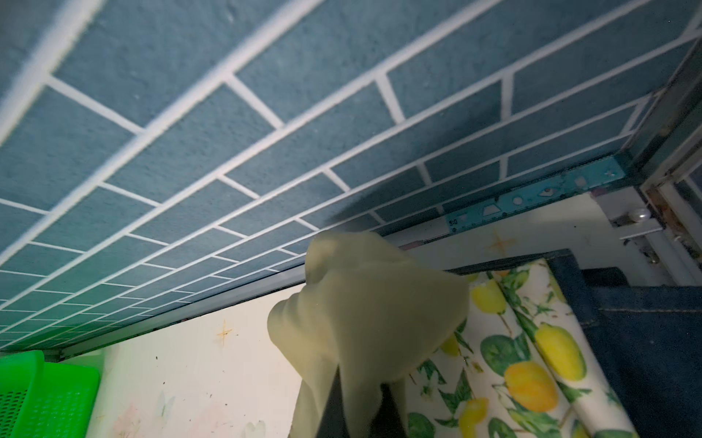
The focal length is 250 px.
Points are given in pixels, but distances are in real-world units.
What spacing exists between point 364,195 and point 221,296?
0.312 metres

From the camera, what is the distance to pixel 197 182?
0.178 m

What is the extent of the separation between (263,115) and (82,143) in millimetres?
101

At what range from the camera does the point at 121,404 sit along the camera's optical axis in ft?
1.396

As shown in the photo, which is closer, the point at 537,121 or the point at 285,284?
the point at 537,121

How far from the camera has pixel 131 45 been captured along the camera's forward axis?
10.1 centimetres

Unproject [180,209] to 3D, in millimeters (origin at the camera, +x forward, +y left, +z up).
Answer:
(203, 142, 12)

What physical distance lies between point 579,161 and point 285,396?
382 millimetres

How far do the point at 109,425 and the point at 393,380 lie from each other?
24.25 inches

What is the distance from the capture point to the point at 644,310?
141 millimetres

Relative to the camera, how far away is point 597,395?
4.88 inches

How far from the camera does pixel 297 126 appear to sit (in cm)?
14.9

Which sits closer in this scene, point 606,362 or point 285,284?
point 606,362

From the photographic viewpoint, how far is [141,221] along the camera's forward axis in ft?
0.682

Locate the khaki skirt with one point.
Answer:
[365,322]

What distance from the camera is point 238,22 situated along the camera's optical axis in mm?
100

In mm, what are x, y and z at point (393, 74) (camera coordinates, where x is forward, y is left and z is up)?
(130, -21, 74)

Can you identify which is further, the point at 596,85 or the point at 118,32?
the point at 596,85
